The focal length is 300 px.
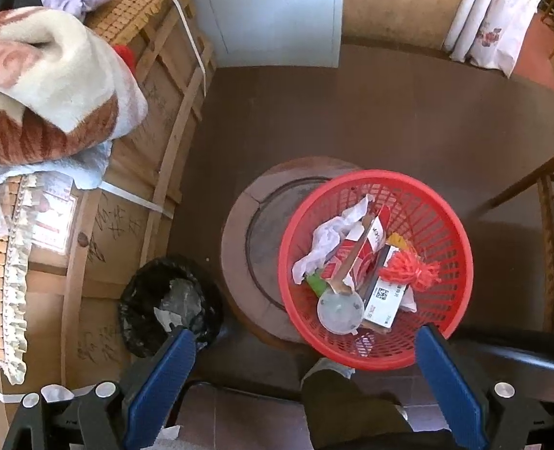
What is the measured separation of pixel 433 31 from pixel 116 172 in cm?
146.3

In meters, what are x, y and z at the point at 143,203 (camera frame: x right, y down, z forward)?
(-0.354, -0.060, 0.732)

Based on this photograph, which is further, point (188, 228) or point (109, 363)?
point (188, 228)

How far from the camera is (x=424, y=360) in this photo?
9.2 centimetres

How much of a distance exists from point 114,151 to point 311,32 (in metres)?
0.763

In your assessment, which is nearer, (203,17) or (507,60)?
(203,17)

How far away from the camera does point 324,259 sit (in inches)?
13.47

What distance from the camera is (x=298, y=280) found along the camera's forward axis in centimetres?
29.8

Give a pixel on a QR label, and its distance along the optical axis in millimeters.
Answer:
[382,302], 341 millimeters

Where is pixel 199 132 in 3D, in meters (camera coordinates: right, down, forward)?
(-0.290, -0.347, 1.045)

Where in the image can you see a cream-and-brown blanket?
(39, 86)

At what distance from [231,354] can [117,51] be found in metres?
0.847

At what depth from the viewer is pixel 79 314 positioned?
0.509m

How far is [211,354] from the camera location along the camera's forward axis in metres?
0.842

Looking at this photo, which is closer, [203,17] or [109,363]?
[109,363]

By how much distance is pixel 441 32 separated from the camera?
1.066 meters

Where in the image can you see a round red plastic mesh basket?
(446, 246)

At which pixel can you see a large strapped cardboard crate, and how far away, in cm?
(150, 132), 75.0 cm

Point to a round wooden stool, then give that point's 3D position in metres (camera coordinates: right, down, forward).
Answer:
[239,246], at (-0.063, 0.036, 0.499)

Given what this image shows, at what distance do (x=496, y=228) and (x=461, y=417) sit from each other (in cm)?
106.0

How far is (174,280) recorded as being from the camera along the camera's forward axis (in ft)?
2.547

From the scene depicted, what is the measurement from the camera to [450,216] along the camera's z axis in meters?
0.287

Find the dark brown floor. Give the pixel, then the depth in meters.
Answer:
(377, 117), 0.992 meters
